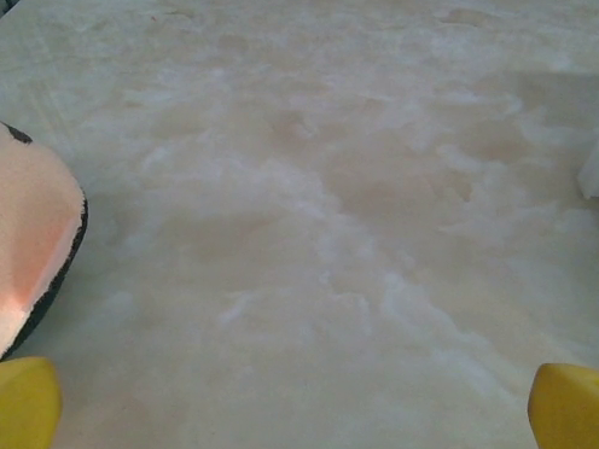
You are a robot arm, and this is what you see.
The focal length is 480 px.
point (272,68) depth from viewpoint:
30.5 cm.
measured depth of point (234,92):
28.7 cm.
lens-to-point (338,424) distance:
15.6 cm.
